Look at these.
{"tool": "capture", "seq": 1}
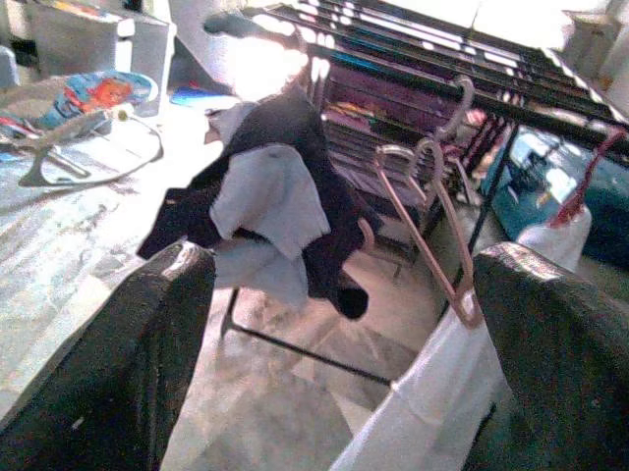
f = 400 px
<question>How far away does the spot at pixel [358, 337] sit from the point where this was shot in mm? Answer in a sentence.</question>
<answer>The spot at pixel [358, 337] is at a depth of 1227 millimeters.</answer>
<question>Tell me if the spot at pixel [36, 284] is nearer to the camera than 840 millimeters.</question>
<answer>Nope.</answer>
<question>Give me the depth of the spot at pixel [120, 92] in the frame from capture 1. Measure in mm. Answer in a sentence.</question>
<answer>Along the camera's viewing axis, the spot at pixel [120, 92] in the frame from capture 1 is 1696 millimeters out.</answer>
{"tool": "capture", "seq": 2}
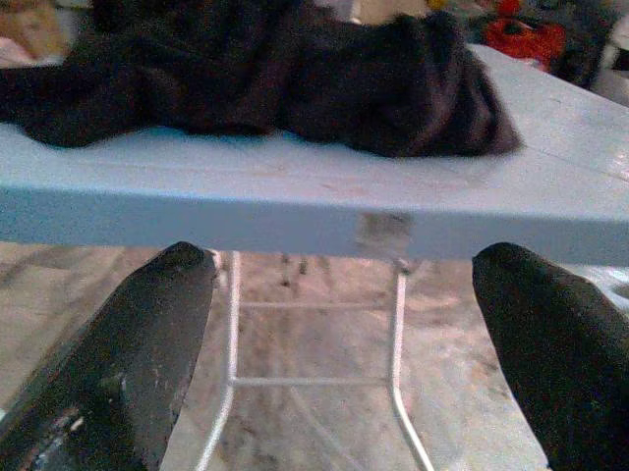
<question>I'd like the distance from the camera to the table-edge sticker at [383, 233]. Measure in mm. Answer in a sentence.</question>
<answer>In this image, the depth of the table-edge sticker at [383, 233] is roughly 218 millimeters.</answer>
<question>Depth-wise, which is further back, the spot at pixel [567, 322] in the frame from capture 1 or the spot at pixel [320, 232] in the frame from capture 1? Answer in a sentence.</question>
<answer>Between the spot at pixel [320, 232] in the frame from capture 1 and the spot at pixel [567, 322] in the frame from capture 1, the one that lies farther from the camera is the spot at pixel [320, 232] in the frame from capture 1.</answer>
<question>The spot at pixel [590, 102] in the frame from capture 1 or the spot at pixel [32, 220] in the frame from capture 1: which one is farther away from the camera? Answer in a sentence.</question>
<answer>Ranking the spot at pixel [590, 102] in the frame from capture 1 and the spot at pixel [32, 220] in the frame from capture 1 by depth, the farther comes out as the spot at pixel [32, 220] in the frame from capture 1.</answer>
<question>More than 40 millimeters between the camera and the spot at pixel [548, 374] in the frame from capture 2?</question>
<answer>Yep.</answer>
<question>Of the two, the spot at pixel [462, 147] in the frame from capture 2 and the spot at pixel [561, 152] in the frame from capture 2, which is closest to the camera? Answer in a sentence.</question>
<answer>Of the two, the spot at pixel [462, 147] in the frame from capture 2 and the spot at pixel [561, 152] in the frame from capture 2, the one nearest the camera is the spot at pixel [462, 147] in the frame from capture 2.</answer>
